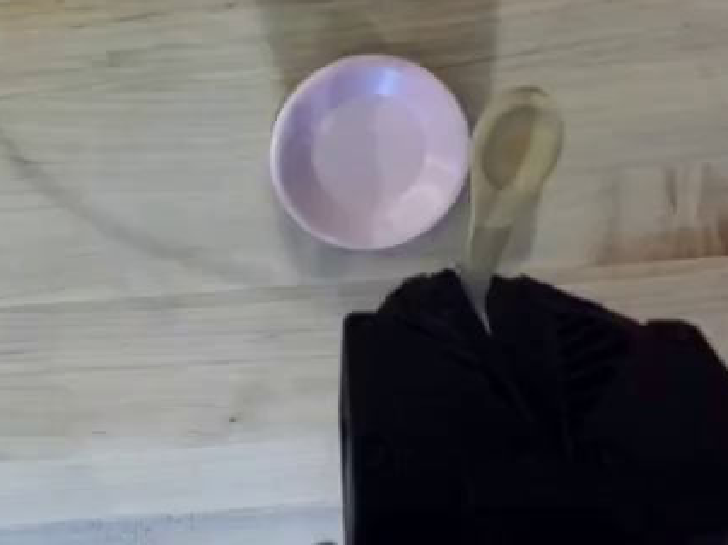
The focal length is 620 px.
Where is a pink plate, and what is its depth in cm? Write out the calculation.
Pixel: (369, 127)
Edge pixels: (369, 55), (369, 248)
Size in the image = 248 - 55 = 193 px
Physical size ≈ 7.7 cm
Distance = focal length * physical size / size in the image = 620 * 7.7 / 193 = 24.7 cm
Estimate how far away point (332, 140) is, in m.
0.247
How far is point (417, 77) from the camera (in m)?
0.232
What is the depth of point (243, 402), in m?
0.307
